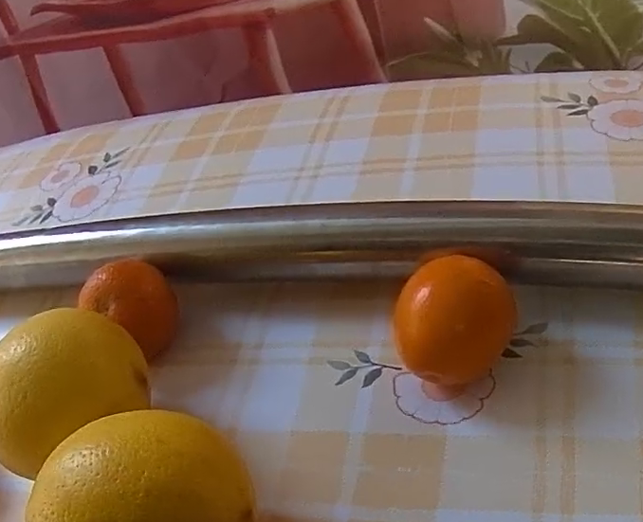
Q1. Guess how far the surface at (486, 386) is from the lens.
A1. about 21.0 centimeters

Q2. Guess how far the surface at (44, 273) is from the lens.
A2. about 28.8 centimeters

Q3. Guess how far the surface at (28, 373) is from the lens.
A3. about 19.8 centimeters

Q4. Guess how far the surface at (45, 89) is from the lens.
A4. about 79.9 centimeters

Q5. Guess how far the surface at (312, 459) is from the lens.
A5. about 20.7 centimeters

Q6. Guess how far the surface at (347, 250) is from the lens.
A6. about 23.8 centimeters

